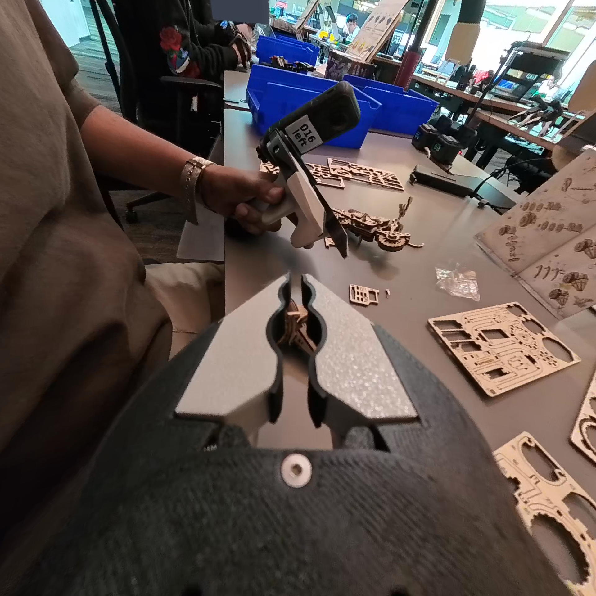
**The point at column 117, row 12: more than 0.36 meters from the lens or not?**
yes

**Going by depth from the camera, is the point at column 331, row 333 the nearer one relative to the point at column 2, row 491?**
yes

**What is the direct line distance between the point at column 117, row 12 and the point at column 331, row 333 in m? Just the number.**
1.245

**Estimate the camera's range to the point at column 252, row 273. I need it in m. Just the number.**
0.286

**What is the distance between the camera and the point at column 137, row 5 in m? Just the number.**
0.743

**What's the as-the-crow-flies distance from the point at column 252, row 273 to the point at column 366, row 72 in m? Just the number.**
1.070

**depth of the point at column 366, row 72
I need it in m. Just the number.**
0.922

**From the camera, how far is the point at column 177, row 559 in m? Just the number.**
0.039

